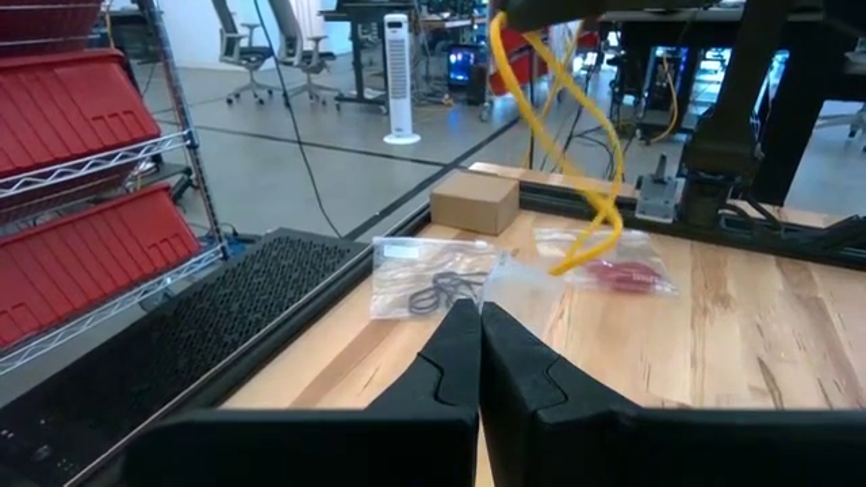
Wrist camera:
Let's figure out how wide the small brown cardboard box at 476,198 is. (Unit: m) 0.135m
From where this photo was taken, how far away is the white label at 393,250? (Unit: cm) 56.6cm
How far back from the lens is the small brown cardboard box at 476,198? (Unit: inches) 24.8in
